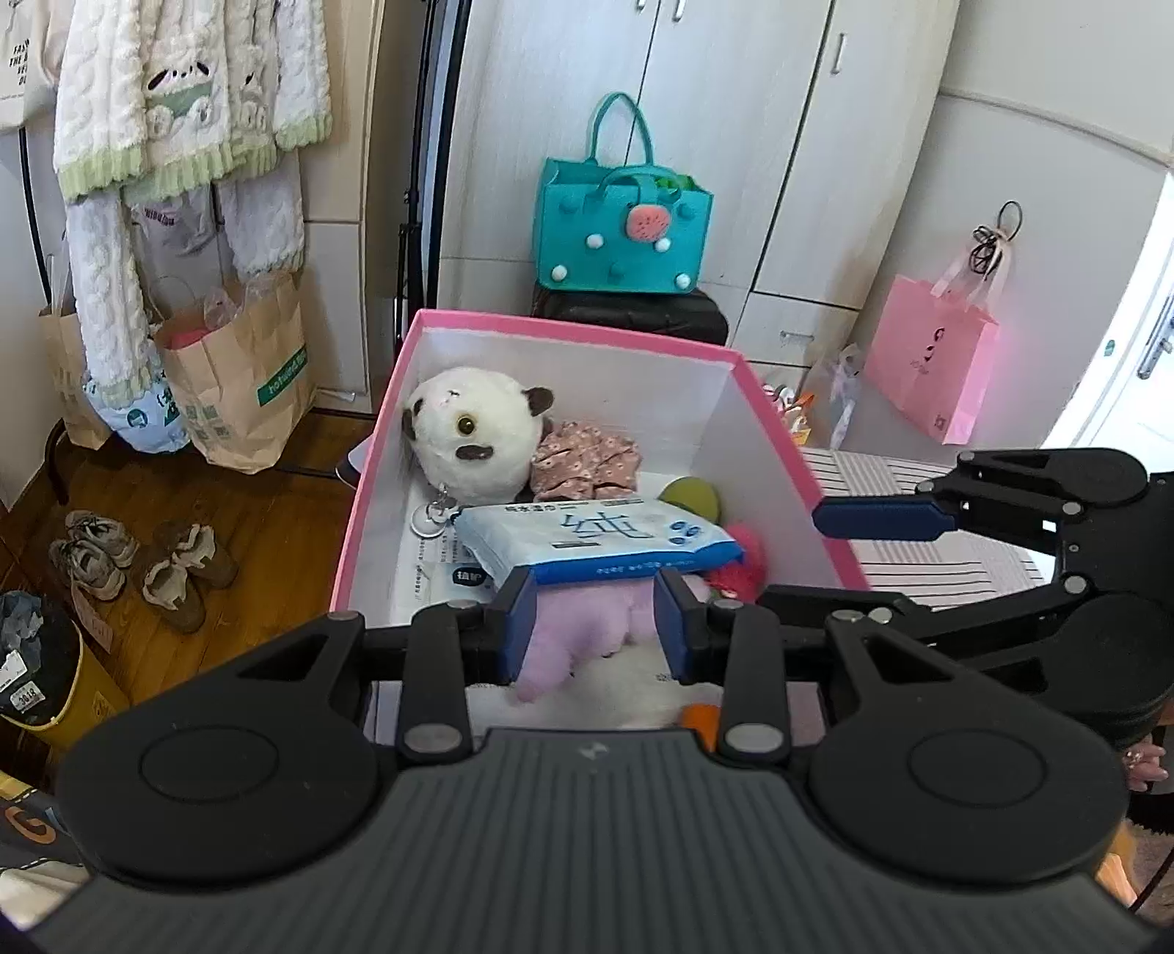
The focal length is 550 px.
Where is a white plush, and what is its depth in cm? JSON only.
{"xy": [470, 441], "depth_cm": 27.5}
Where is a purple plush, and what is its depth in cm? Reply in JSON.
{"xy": [580, 632], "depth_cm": 22.8}
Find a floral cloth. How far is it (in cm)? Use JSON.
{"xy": [588, 463], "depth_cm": 31.2}
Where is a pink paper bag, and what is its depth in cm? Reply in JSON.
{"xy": [932, 368], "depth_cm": 92.5}
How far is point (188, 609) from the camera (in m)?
0.801
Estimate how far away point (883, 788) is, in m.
0.045
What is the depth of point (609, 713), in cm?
23.3
